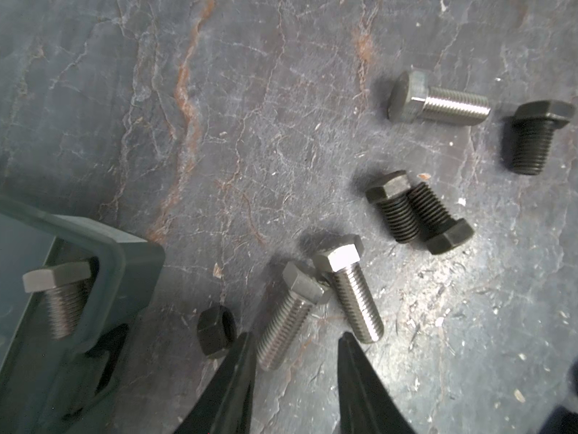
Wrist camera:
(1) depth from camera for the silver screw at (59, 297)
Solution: About 113 millimetres.
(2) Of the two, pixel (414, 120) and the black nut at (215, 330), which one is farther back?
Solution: Pixel (414, 120).
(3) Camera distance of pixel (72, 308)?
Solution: About 116 millimetres.
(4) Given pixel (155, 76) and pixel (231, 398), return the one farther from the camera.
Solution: Pixel (155, 76).
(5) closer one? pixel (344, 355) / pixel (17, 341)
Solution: Pixel (344, 355).
